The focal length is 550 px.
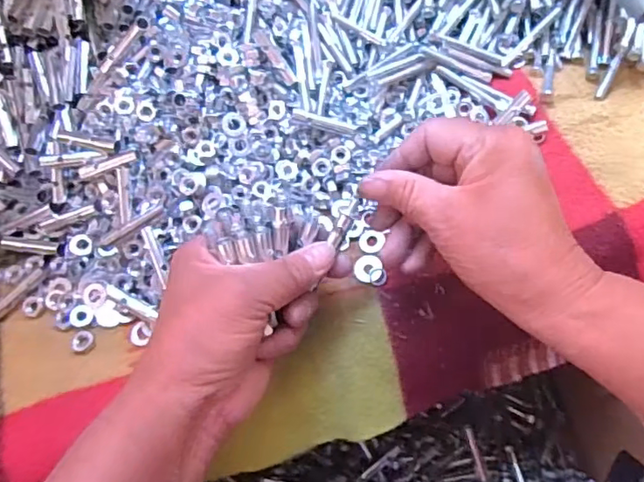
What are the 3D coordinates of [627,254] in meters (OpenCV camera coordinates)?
(0.197, 0.008, 0.346)

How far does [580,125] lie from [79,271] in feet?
1.198

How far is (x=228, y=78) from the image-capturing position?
385 millimetres

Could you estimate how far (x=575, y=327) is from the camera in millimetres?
245

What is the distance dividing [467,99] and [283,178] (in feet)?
0.473

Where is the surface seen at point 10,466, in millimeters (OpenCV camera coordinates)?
(-183, 132, 351)

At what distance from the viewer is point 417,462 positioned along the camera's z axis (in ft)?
1.695

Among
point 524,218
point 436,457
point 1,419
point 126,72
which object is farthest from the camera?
point 436,457

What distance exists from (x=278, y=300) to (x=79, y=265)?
184 millimetres

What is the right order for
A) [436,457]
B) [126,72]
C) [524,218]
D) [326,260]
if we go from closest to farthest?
[524,218], [326,260], [126,72], [436,457]

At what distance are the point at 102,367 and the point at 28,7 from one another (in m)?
0.285

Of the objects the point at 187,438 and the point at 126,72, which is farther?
the point at 126,72

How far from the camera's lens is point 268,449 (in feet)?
1.155

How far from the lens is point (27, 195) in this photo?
422 mm

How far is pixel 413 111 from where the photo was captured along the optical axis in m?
0.383

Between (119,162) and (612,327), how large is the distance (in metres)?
0.317

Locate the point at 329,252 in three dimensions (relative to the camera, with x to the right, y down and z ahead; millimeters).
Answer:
(5, 5, 305)

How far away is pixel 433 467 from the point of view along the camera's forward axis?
507 millimetres

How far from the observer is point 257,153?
38.9 cm

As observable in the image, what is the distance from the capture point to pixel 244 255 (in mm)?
292

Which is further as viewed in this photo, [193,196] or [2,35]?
[2,35]

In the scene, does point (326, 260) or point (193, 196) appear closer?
point (326, 260)

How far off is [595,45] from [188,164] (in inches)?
12.38
